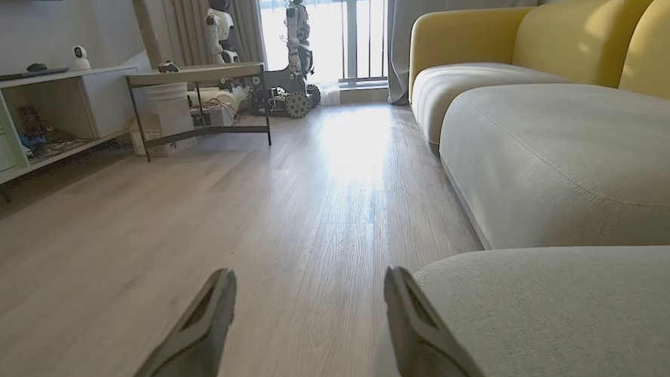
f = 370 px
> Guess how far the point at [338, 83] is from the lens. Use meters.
3.74 meters
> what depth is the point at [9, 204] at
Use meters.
1.57 meters
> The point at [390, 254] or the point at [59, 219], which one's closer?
the point at [390, 254]
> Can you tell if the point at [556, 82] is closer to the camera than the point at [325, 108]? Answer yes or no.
yes
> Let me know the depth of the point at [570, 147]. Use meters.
0.69 meters
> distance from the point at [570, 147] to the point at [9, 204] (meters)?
2.08 meters
